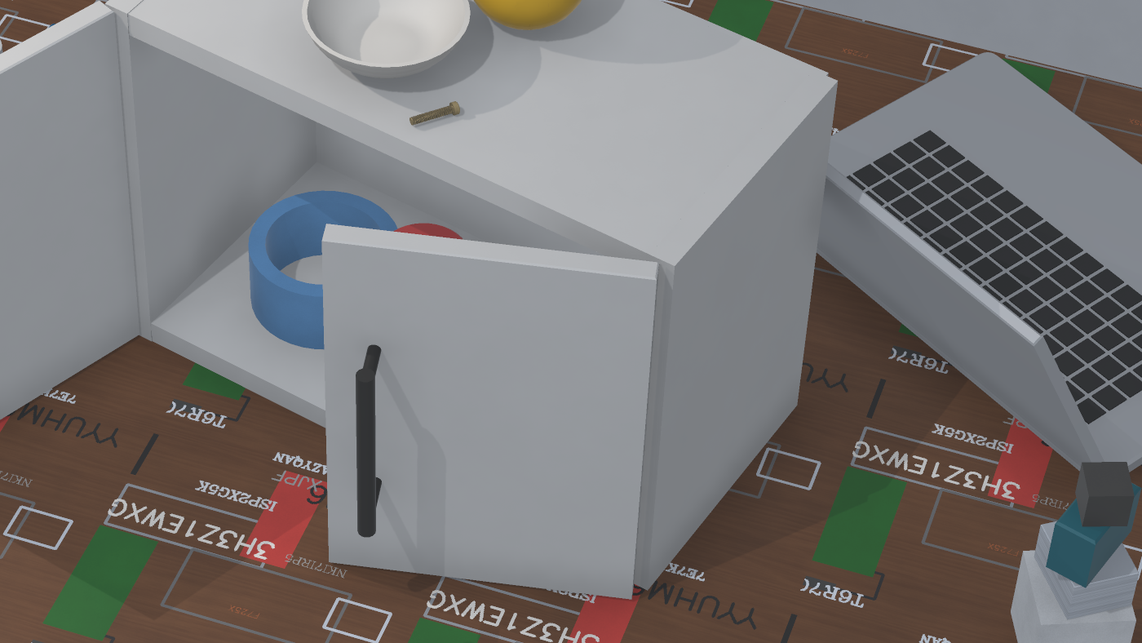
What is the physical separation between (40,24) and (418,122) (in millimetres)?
565

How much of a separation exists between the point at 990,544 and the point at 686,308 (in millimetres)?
308

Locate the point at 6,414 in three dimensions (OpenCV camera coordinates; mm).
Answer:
(-356, 59, 2102)

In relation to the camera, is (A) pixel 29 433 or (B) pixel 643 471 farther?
(A) pixel 29 433

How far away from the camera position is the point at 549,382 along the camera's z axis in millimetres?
1891

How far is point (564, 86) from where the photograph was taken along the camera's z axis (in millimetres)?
1930

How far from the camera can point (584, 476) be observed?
194.3cm

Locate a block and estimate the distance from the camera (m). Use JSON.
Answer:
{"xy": [1104, 494], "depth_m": 1.852}

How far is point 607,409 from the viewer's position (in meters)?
1.900

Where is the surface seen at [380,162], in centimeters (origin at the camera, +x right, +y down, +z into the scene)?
(-12.7, -10.6, 222.1)

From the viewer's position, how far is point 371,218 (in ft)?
7.064

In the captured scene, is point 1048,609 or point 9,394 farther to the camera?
point 9,394

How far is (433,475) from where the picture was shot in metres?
1.960

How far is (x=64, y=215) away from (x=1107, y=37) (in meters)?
0.891

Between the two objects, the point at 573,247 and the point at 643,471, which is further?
the point at 573,247

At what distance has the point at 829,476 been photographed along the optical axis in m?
2.097

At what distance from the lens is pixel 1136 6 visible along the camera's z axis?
2.510 meters

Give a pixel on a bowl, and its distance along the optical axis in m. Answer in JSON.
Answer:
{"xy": [386, 33], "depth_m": 1.951}

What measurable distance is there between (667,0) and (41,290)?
576mm
